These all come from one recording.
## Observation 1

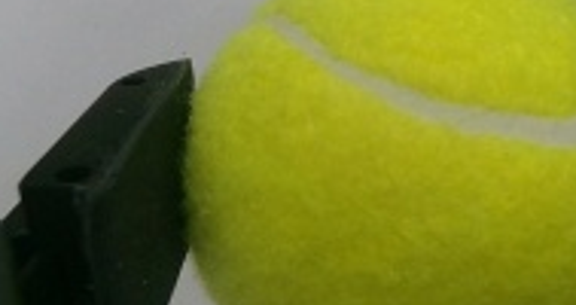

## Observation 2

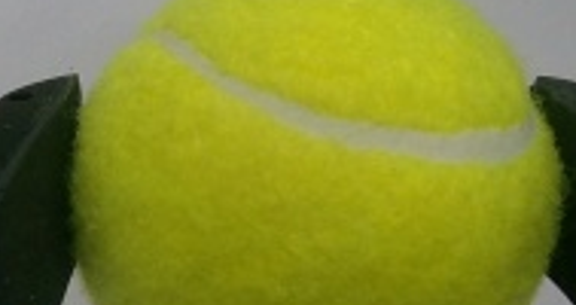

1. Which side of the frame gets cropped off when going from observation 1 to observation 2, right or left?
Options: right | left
left
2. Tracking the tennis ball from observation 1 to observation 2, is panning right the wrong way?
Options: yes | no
yes
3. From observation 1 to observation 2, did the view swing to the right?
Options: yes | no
yes
